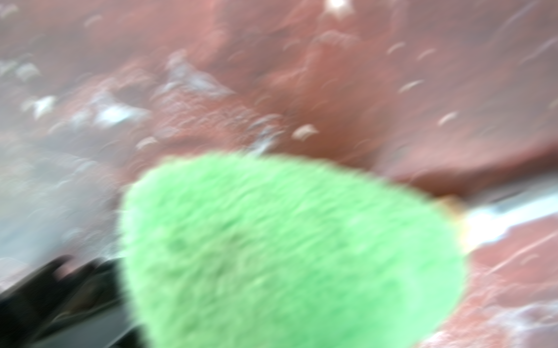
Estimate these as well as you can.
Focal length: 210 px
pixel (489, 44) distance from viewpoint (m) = 0.065
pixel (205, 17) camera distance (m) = 0.069
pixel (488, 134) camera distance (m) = 0.079
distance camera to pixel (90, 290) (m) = 0.117
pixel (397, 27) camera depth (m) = 0.065
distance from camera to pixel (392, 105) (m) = 0.077
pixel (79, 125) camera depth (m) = 0.100
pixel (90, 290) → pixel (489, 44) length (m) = 0.202
